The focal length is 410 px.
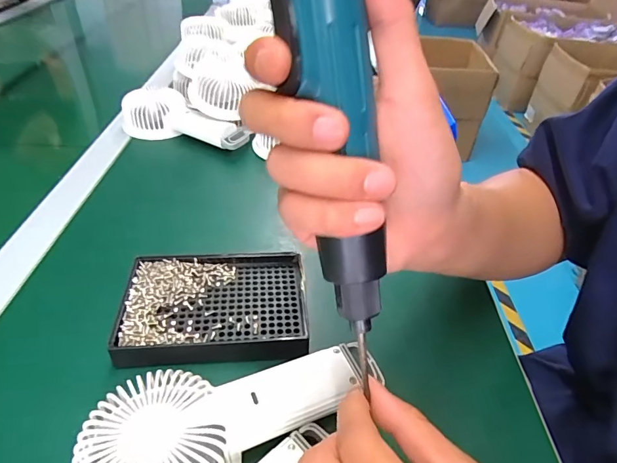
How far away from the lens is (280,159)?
168 mm

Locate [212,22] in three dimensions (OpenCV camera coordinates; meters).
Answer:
(-0.156, -0.340, 0.661)

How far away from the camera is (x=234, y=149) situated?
499 mm

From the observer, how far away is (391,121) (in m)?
0.175

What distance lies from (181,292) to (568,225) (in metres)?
0.310

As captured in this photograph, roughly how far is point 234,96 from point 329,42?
13.97 inches

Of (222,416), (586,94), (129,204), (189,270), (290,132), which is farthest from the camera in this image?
(586,94)

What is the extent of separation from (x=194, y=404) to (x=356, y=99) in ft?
0.609

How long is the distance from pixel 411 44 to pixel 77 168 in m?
0.424

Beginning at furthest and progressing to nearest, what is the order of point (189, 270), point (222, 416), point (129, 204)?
point (129, 204) → point (189, 270) → point (222, 416)

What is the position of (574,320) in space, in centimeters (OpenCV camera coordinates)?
(21.7, 7.3, 33.2)

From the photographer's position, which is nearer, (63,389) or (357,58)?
(357,58)

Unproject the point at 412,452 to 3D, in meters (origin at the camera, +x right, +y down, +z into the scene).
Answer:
(0.047, 0.100, 0.184)

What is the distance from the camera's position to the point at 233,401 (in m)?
0.238

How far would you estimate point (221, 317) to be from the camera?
306 mm

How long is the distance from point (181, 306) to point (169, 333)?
0.025m

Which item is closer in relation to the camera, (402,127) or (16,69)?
(402,127)

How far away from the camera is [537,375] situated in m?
0.370

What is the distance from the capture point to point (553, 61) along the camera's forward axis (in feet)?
6.575

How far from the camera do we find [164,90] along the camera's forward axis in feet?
1.771

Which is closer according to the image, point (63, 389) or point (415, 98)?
point (415, 98)

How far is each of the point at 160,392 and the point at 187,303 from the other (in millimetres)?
89

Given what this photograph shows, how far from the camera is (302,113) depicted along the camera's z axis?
0.513 ft
